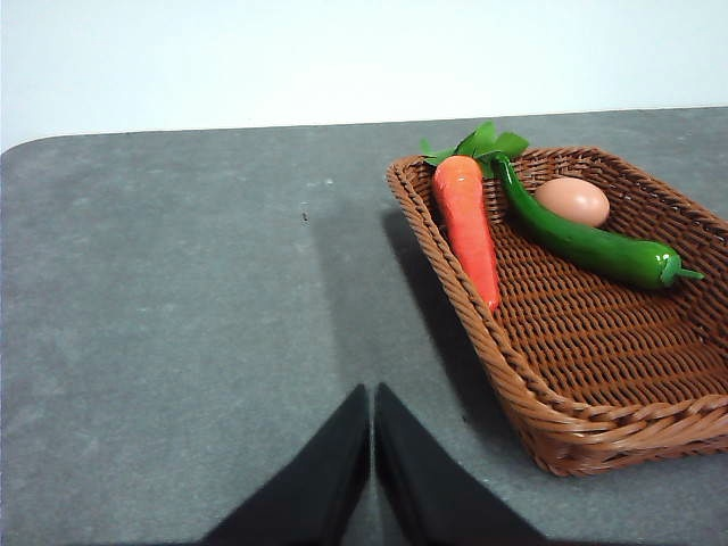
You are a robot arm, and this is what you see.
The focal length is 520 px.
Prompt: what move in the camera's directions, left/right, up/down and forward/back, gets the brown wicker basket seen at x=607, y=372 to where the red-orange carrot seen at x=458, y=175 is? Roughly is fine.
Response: 7 cm to the left / 13 cm up / 10 cm forward.

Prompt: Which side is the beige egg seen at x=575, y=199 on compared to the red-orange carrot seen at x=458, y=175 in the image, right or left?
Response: Right.

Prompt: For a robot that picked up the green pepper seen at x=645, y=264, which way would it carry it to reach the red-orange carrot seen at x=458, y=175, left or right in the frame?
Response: Left.

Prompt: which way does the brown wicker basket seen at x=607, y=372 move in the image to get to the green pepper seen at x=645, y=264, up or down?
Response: Up.

